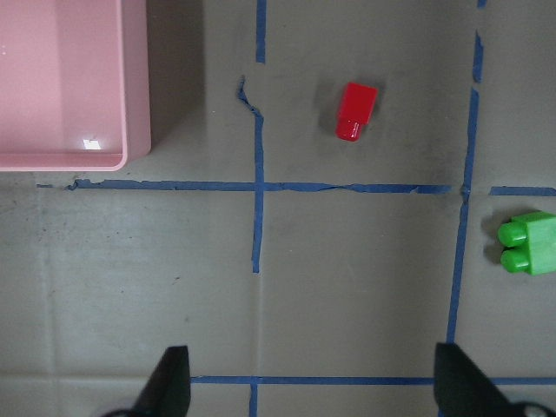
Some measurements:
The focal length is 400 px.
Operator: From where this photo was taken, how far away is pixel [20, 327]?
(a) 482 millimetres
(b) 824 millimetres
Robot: a
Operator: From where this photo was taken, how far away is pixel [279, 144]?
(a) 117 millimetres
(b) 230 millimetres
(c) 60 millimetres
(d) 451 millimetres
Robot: d
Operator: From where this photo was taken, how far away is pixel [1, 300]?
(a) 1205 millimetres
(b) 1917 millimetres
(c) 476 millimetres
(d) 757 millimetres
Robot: c
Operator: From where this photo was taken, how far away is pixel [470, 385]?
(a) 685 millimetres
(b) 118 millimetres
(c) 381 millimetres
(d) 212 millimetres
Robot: b
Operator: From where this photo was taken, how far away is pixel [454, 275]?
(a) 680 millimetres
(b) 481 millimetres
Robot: b
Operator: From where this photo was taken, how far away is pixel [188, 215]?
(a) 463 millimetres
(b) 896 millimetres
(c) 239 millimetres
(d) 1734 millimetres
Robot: a
